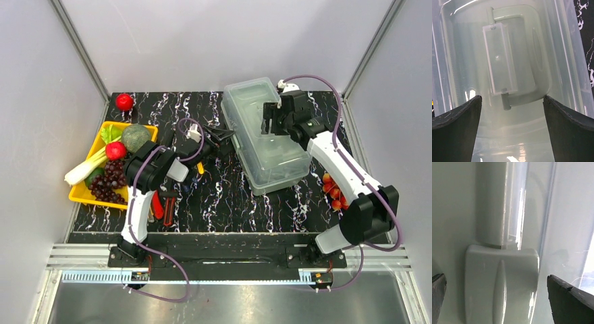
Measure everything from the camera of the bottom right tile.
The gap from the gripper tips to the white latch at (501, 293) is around 1.7 cm.
